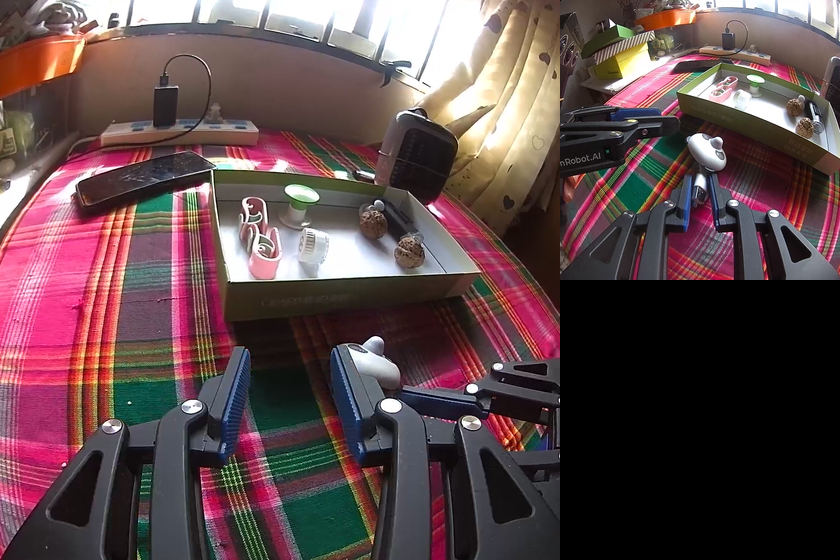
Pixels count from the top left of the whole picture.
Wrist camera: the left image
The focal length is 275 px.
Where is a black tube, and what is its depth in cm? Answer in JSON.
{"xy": [399, 217], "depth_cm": 28.2}
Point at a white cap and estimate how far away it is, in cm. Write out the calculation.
Pixel: (313, 244)
Opposite edges: (311, 263), (315, 230)
Apparent size = sqrt((315 - 311)**2 + (263 - 230)**2) = 33 px
True size ~ 2.6 cm
Distance from the camera = focal length * true size / apparent size = 275 * 2.6 / 33 = 21.7 cm
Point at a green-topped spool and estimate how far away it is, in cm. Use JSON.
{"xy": [300, 203], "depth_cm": 24.1}
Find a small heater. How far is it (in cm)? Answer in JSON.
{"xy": [418, 159], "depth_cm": 32.6}
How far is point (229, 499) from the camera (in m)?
0.098
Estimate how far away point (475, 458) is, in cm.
4.9
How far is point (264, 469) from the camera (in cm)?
11.3
